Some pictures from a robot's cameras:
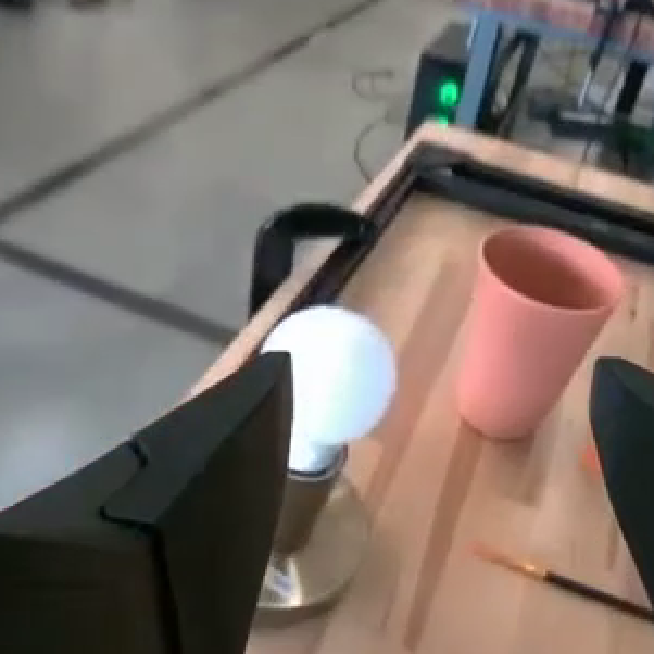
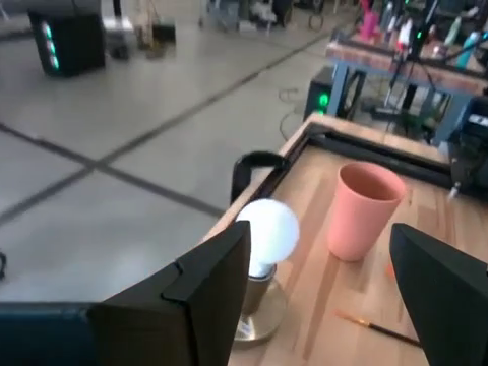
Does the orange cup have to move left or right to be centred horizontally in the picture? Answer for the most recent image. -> Left
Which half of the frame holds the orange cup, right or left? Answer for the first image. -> Right
